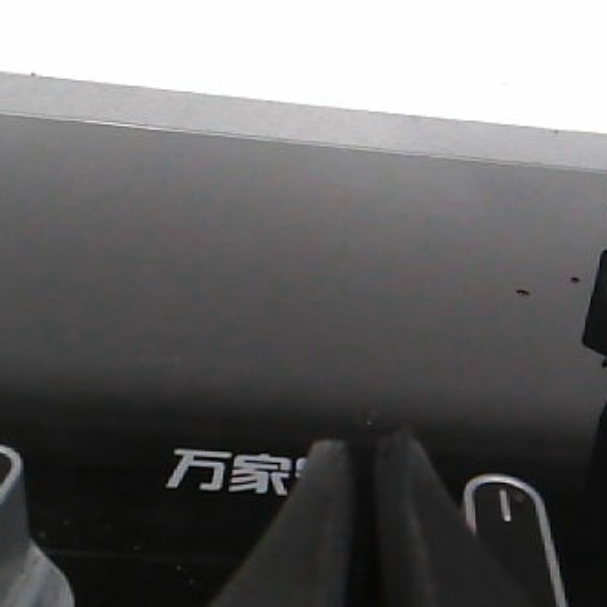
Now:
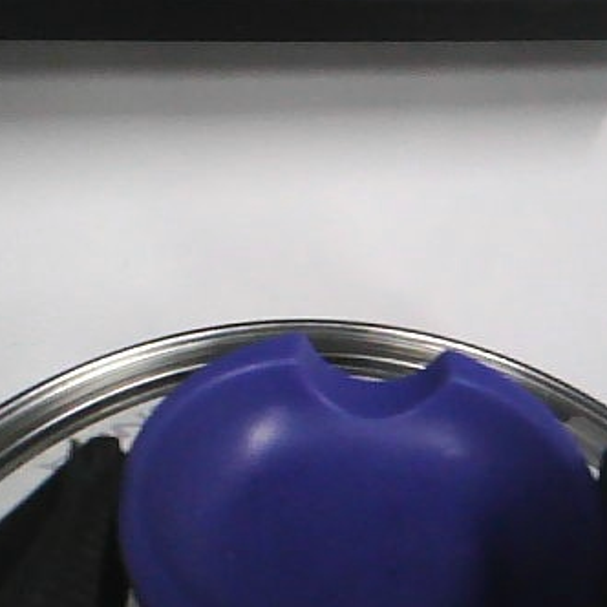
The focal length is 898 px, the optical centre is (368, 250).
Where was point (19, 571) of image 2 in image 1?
on the gripper
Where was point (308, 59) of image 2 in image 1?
out of view
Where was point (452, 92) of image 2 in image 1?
out of view
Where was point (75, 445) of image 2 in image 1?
on the gripper
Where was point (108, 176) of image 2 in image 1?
out of view
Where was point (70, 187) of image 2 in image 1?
out of view
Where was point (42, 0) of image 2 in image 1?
out of view
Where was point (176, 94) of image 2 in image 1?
out of view
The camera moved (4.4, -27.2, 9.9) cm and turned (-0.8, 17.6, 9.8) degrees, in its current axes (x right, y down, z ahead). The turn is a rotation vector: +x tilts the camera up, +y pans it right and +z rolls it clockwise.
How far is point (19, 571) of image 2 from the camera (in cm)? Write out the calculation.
In image 1: it moves with the camera, so can't triangulate
Estimated depth ~ 8.6 cm
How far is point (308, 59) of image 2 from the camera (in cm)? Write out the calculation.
In image 1: out of view, so can't triangulate
Estimated depth ~ 40.0 cm
